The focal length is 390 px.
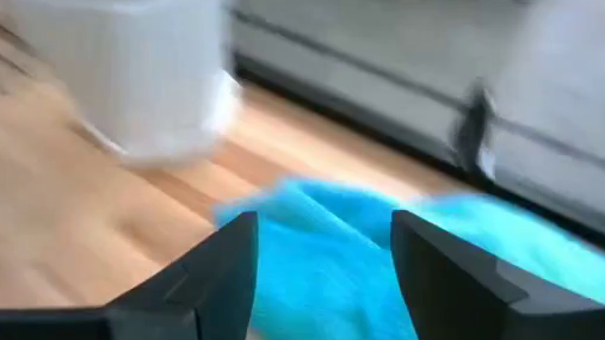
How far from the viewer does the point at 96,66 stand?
0.745 feet

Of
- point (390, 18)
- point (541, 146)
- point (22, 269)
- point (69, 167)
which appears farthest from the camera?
point (390, 18)

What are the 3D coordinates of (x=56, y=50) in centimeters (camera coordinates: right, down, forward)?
(-15.1, -7.3, 23.0)

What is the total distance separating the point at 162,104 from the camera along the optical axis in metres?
0.263

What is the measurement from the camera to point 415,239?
0.290ft

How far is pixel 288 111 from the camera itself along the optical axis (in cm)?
35.8

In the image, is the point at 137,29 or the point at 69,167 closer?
the point at 137,29

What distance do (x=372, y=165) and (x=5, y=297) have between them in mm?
269

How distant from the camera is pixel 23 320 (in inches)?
1.34

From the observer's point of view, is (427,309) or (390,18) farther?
(390,18)

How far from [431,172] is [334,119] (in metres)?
0.097

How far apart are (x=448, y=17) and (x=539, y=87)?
71.2 cm

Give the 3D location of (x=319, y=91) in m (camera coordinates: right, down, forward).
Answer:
(0.016, -0.077, 0.374)

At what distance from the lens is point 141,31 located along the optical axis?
0.699ft

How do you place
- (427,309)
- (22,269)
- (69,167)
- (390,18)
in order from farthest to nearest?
(390,18), (69,167), (22,269), (427,309)

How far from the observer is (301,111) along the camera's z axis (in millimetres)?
360

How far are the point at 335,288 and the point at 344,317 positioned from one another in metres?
0.017

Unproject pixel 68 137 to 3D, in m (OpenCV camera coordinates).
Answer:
(-0.194, -0.027, 0.311)

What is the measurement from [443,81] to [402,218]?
2.024 metres

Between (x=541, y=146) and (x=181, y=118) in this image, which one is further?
(x=541, y=146)

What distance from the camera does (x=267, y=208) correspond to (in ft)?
0.838

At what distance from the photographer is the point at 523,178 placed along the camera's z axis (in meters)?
0.294

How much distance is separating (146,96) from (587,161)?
1993 mm
